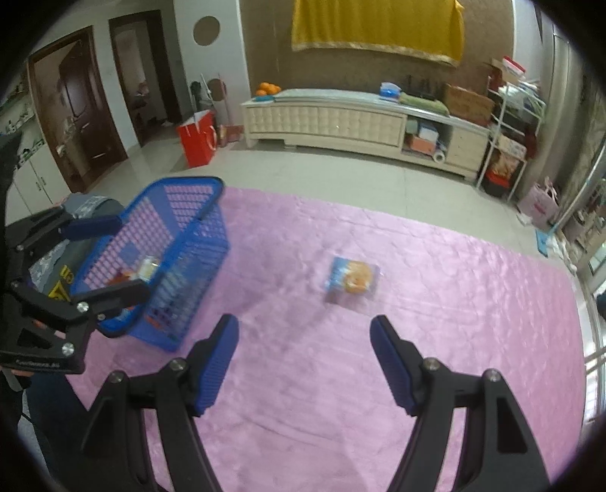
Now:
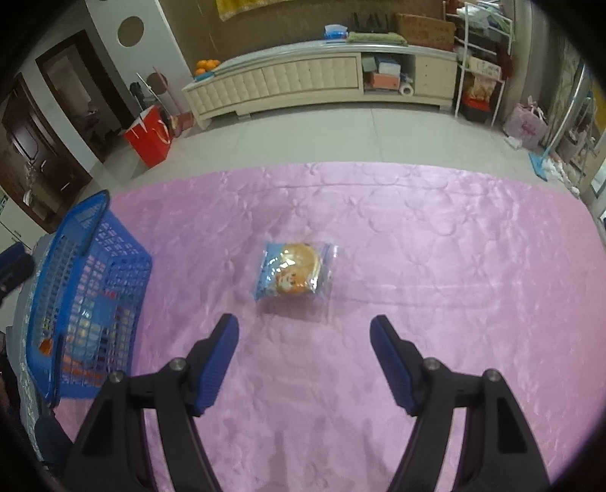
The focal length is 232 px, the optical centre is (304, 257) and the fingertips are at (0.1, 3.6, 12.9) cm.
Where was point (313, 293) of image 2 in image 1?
[367, 293]
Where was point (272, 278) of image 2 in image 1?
[342, 278]
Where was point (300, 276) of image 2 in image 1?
[361, 281]
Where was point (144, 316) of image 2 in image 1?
[214, 288]
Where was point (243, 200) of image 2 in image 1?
[315, 223]
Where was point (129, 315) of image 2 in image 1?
[200, 284]
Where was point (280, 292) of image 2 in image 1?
[346, 288]
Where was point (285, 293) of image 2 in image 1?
[349, 289]
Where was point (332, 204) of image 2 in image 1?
[380, 242]
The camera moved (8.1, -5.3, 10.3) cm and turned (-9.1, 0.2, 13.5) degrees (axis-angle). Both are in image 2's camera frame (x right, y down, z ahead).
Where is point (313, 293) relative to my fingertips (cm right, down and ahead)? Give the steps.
Same point in image 1: (367, 293)
Lens distortion: too large to triangulate
Depth by eye ≈ 21.1 cm
Right of the camera = (x - centre x) * depth / focal length = (313 - 304) * 21.1 / 232 = 0.8 cm
Down from the camera = (y - centre y) * depth / focal length = (293 - 257) * 21.1 / 232 = 3.3 cm
Offset = (right, down, depth) - fingertips = (0.8, 3.3, 21.1) - (0.1, 3.6, 12.9) = (0.7, -0.3, 8.2) cm
Between the fingers? no
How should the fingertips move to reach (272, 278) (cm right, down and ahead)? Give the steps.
Same point in image 1: (342, 278)
Lens distortion: small
Corrected for the turn = (342, 278) rotated by (9.1, -0.2, -13.5) degrees = (341, 232)
Disparity in x = 341 - 272 = 69 px
Pixels from centre = 341 - 304 = 37 px
Depth = (focal length * move right - pixels from centre * move ahead) / disparity = (232 * 8.1 - 37 * 10.3) / 69 = (1879.2 - 381.1) / 69 = 1498.1 / 69 = 21.7 cm
Right of the camera = (x - centre x) * depth / focal length = (272 - 304) * 21.7 / 232 = -3.0 cm
Down from the camera = (y - centre y) * depth / focal length = (278 - 257) * 21.7 / 232 = 2.0 cm
Offset = (right, down, depth) - fingertips = (-3.0, 2.0, 21.7) - (0.1, 3.6, 12.9) = (-3.1, -1.6, 8.8) cm
Between the fingers? no
